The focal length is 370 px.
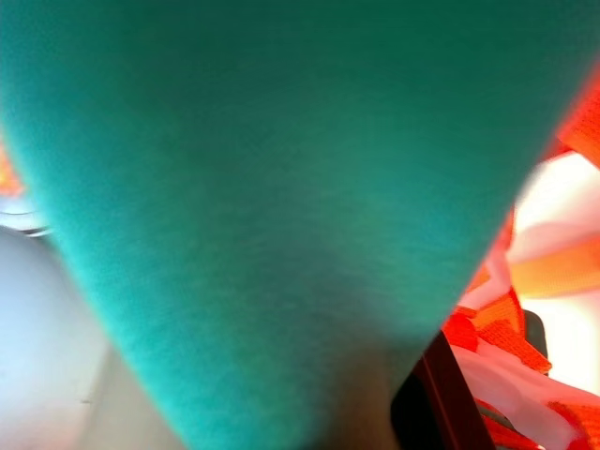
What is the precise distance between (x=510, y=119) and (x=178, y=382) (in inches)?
3.01

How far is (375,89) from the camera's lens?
0.06 metres

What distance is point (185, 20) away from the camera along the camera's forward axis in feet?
0.19

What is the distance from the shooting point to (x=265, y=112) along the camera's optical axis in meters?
0.06

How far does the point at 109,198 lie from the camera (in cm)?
6.2

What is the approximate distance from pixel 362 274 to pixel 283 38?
41 millimetres

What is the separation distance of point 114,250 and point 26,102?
0.03 m

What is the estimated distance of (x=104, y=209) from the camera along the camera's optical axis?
0.203 ft

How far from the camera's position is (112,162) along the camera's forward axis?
0.06m

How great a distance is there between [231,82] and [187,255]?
2.9 cm

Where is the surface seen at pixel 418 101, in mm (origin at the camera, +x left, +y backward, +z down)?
(-22, -65, -22)

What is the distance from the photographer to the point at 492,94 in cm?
6.8

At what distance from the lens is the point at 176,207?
0.198 ft

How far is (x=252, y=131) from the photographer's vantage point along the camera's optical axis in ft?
0.20

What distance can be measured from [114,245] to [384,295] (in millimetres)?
46

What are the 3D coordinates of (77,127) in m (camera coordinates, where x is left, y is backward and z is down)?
(0.036, -0.061, -0.016)

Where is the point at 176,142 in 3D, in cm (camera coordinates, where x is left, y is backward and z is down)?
(1.9, -6.0, -1.3)

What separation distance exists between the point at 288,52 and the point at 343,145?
0.02 meters
